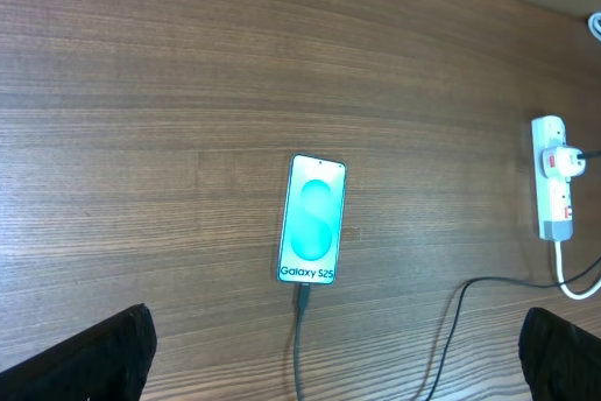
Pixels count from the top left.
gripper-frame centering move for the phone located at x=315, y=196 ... Left: 1.3 in / down: 5.0 in
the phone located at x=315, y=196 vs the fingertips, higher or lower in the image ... Higher
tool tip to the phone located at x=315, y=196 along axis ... 12.9 in
